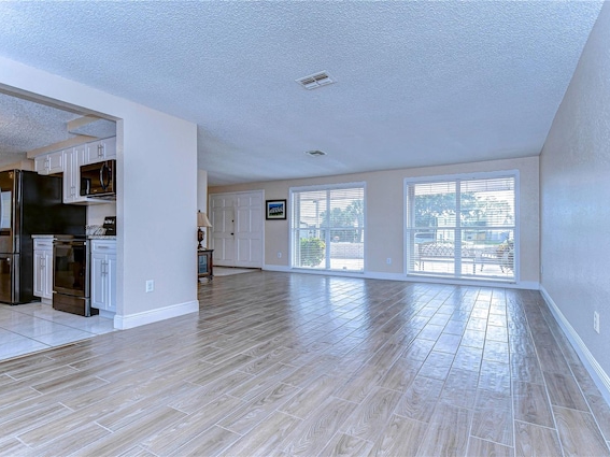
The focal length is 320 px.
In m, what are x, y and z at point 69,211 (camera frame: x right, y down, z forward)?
(-3.28, -0.24, 4.69)

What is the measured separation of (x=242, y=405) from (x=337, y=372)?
0.69 metres

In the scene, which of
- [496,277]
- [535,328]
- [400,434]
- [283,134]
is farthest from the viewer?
[496,277]

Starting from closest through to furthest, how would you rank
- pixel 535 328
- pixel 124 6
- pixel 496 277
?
pixel 124 6 < pixel 535 328 < pixel 496 277

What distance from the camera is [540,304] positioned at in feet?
13.4

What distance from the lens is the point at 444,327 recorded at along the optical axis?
125 inches

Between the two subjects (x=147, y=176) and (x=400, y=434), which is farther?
(x=147, y=176)

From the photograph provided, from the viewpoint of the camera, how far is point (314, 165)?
6170 mm

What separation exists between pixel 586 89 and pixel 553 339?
6.71ft

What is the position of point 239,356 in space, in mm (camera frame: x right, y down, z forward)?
(-493, 973, 2485)

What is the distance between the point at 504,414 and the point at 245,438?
1.31 meters

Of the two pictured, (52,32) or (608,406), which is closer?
(608,406)

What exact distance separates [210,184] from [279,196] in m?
2.05

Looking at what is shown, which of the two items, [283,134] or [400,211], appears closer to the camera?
[283,134]

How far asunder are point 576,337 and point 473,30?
2.41 metres

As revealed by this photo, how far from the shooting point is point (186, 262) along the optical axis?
3.86m

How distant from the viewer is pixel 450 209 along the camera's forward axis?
6.04 m

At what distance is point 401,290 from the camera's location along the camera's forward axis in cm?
521

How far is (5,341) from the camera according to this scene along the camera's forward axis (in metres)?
2.92

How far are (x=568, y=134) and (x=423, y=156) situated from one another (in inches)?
104

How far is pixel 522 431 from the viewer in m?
1.47

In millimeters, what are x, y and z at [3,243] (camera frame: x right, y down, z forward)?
(-4066, 204, 4588)

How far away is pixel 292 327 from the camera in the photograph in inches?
128
